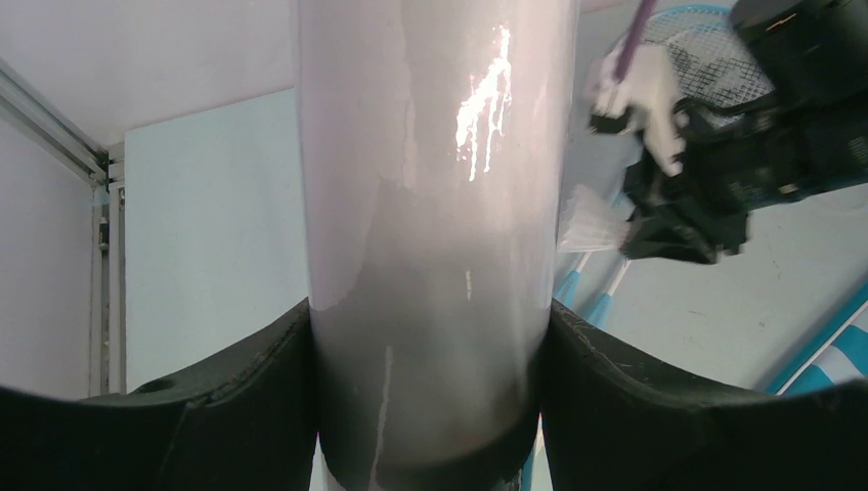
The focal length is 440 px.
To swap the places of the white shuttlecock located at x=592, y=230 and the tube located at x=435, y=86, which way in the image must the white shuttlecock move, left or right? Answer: Left
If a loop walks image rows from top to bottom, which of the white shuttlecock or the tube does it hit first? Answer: The tube
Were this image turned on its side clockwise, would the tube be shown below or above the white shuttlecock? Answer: Above
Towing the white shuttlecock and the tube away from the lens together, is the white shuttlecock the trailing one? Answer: No
